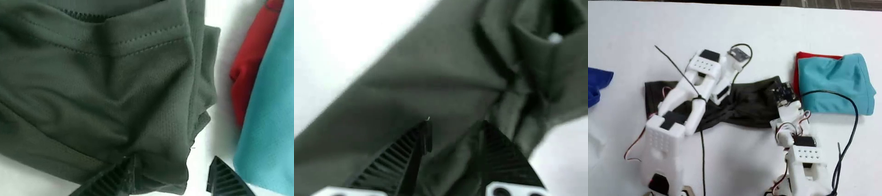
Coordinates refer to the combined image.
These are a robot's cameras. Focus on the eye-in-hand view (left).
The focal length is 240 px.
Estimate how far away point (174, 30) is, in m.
0.13
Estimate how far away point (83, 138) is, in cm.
13.1
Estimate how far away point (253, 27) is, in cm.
16.0
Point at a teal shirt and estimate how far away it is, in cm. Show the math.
Location: (286, 106)
Opposite edges: (276, 25), (276, 191)
Apparent size = 191 − 25 = 166 px
Real size ≈ 9.4 cm
Distance = focal length × real size / apparent size = 240 × 9.4 / 166 = 13.6 cm
